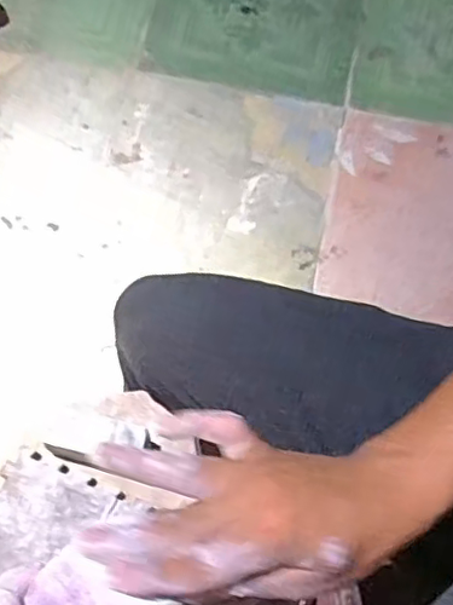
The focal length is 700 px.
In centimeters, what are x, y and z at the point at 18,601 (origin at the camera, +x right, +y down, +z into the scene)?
(-10.2, 14.6, 31.7)

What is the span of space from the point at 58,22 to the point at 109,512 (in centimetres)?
106.6

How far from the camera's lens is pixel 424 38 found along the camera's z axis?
56.30 inches

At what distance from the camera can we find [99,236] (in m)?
1.227

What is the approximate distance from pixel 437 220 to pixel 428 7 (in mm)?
419

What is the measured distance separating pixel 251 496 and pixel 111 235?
94.3 cm

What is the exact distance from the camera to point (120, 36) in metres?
1.403

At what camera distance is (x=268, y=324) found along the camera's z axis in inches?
23.11

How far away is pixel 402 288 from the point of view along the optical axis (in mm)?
1238

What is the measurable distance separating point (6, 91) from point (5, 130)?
0.075 m

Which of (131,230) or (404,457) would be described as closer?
(404,457)

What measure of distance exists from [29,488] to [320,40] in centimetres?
105.5

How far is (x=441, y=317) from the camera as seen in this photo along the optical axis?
46.34 inches

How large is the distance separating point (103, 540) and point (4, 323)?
90.1cm

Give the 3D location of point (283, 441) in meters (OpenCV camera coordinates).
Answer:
(0.048, 0.119, 0.578)

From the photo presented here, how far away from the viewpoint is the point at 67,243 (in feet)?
4.009

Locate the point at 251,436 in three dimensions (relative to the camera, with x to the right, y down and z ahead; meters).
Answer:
(0.014, 0.074, 0.371)

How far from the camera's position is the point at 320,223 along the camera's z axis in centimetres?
121.2

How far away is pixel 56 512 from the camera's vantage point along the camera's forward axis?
2.000 feet
